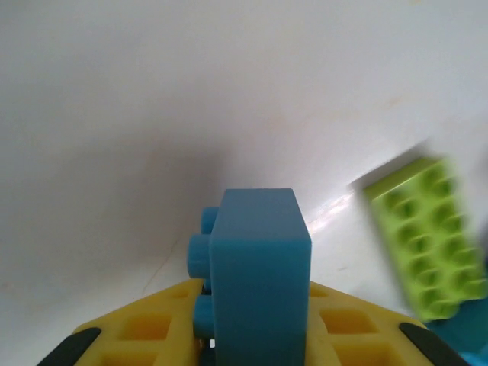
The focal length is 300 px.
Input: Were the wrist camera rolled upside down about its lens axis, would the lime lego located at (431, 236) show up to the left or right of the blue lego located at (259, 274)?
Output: left
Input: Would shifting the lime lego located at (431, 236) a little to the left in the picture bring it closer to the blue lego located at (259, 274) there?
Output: yes
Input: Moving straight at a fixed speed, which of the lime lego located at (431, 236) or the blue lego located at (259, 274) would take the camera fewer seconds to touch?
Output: the blue lego
